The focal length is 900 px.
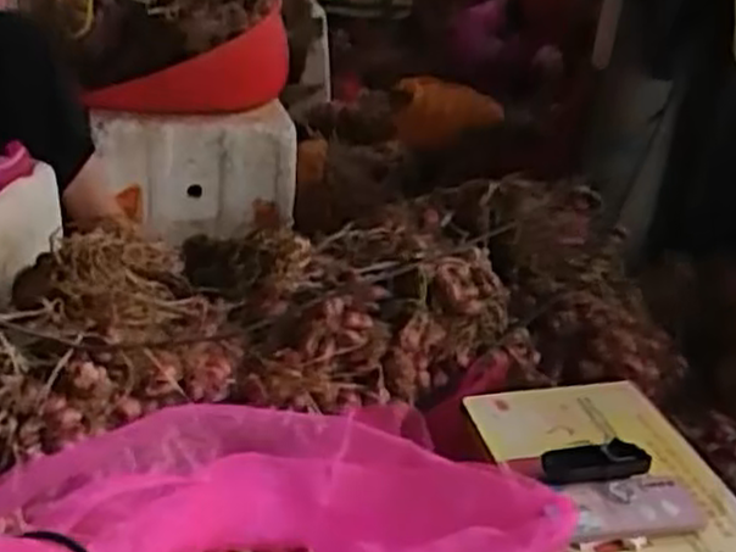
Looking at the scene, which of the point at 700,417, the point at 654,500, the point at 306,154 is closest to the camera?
the point at 654,500

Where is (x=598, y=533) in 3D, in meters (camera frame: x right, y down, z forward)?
(0.226, 0.253, 0.872)

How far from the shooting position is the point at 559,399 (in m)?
1.093

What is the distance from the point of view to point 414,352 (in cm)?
113.7

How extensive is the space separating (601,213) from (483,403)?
558mm

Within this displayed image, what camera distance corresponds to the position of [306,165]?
1.917 metres

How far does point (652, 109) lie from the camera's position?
134.1 centimetres

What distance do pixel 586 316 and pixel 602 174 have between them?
27.7cm

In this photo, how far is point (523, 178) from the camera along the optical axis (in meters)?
1.486

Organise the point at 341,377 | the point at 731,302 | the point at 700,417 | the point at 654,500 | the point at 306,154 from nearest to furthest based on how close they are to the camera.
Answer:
the point at 654,500 < the point at 341,377 < the point at 700,417 < the point at 731,302 < the point at 306,154

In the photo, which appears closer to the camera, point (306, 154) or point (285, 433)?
point (285, 433)

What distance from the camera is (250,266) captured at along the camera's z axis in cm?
115.7

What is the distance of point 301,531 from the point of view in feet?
2.083

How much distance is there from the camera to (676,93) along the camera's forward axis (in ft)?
4.892

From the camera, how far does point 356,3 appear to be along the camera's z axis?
2.769m

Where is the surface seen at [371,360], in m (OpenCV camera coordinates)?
(0.003, 0.107, 1.129)

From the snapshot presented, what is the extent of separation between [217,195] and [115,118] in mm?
223

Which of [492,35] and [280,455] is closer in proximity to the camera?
[280,455]

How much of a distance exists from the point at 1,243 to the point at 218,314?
359 millimetres

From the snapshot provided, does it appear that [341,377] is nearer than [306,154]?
Yes

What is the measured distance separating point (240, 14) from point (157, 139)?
0.264 metres

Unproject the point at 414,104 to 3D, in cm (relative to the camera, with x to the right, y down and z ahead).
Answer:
(11.0, -40.7, 219.2)

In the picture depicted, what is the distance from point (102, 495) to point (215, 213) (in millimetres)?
1204
